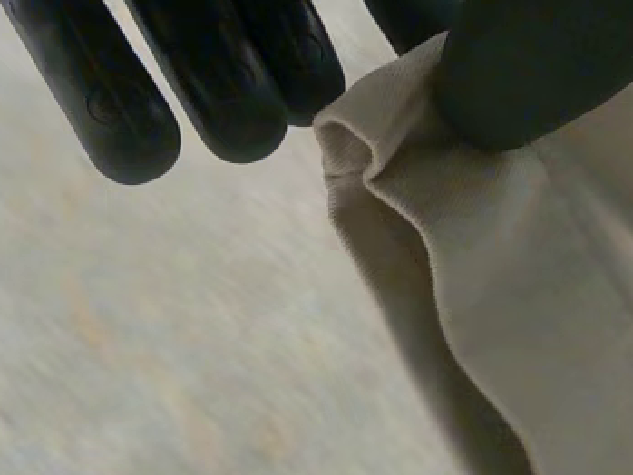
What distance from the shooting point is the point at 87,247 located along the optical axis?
2.367 ft

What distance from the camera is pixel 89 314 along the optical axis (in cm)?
71.7

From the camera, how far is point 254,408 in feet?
2.345

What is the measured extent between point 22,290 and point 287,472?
0.315 meters

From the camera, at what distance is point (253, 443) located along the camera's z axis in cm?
71.0

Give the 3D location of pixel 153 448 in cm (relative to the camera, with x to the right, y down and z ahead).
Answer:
(-15.7, 20.2, 70.6)

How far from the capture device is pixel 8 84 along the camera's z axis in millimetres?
718

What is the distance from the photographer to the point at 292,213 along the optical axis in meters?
0.738

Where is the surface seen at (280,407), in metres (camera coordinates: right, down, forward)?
(-0.035, 0.165, 0.716)

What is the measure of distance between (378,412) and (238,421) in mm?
137

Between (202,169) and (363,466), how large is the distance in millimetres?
336

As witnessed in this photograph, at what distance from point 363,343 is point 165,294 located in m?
0.204

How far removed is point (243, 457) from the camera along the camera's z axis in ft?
2.324

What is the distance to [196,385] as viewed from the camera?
28.17 inches

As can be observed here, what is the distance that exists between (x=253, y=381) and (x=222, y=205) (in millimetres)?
178

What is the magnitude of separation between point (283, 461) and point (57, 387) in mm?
231

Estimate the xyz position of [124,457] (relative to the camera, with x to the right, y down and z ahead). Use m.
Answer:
(-0.184, 0.210, 0.704)

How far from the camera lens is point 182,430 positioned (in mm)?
709
